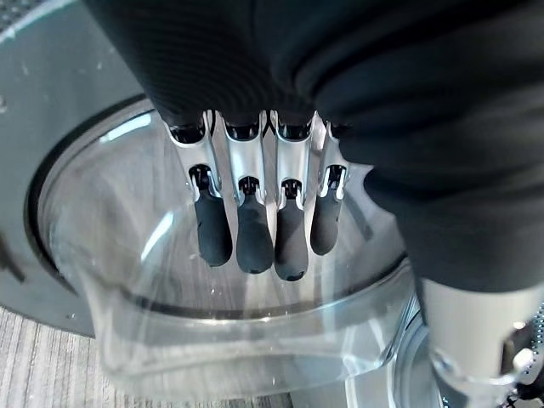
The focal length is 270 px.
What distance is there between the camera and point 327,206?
0.498 ft

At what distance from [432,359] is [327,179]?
0.300 feet

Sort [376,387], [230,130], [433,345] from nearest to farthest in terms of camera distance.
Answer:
[433,345] → [230,130] → [376,387]

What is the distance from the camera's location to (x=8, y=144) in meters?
0.173

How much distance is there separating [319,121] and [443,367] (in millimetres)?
112

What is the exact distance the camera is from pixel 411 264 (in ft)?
0.247

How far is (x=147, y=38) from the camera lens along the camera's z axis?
0.208ft

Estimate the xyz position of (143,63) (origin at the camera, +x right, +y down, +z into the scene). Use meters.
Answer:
(-0.036, -0.042, 0.071)

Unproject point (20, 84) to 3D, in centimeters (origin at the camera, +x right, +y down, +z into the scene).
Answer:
(-14.7, -7.8, 15.0)

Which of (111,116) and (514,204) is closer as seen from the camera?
(514,204)

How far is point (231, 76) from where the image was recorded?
0.078 metres

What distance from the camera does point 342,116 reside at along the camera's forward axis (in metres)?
0.069

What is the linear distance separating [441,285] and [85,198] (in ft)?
0.847

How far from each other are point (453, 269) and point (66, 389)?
0.638m

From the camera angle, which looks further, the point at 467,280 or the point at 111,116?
the point at 111,116

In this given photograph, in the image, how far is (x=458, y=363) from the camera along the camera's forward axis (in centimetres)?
7.5

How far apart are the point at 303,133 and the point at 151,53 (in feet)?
0.222

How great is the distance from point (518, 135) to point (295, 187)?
3.99 inches

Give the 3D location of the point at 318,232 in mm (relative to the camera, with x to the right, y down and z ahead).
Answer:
(24, 7, 158)

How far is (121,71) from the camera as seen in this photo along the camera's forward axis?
162 millimetres

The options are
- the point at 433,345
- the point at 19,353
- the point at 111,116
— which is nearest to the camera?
the point at 433,345

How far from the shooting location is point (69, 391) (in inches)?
18.14

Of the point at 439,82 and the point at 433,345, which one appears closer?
the point at 439,82
